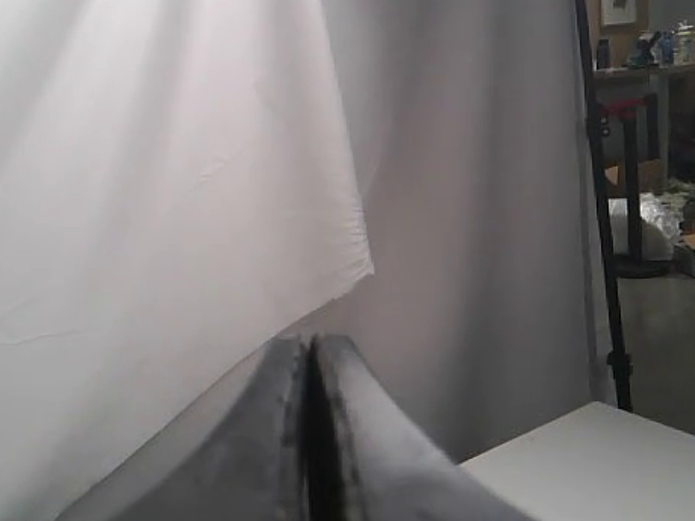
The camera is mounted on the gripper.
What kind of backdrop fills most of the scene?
Hanging white and grey fabric fills most of the scene.
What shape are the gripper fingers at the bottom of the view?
They taper, getting narrower towards their tips.
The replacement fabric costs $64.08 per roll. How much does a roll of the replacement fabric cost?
$64.08 per roll
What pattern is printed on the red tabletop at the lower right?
The tabletop at the lower right is white, not red, and it has no visible pattern.
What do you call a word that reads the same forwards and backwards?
A palindrome
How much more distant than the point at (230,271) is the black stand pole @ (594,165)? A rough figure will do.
23cm
